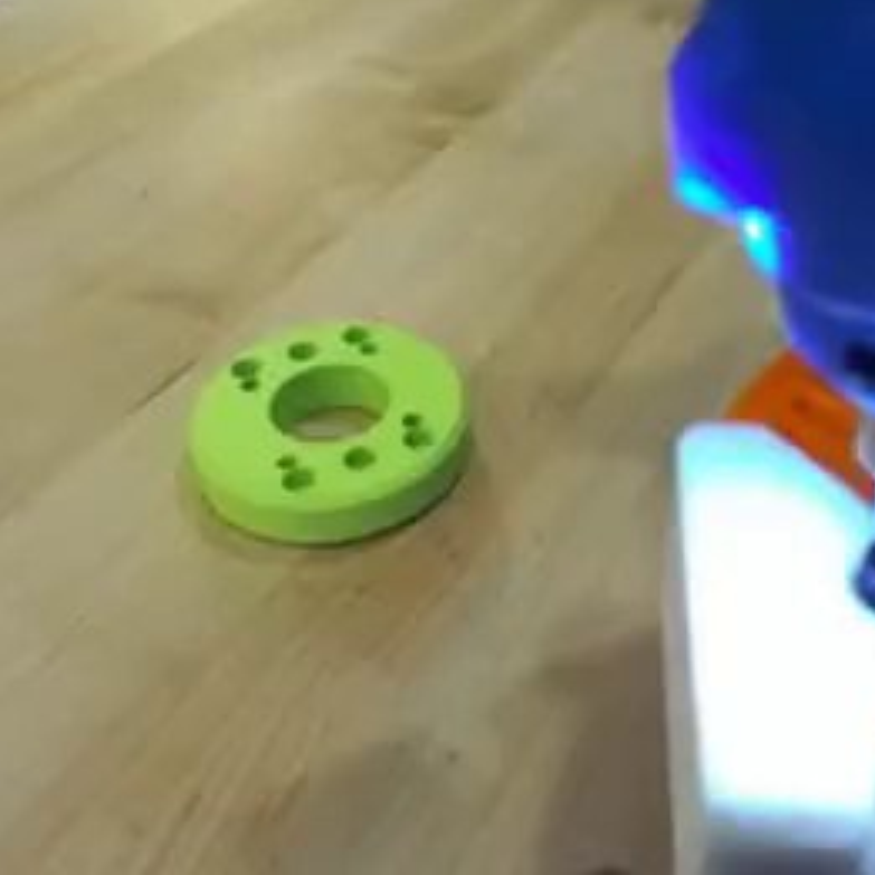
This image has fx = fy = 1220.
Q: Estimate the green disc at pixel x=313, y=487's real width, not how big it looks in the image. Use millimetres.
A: 86 mm
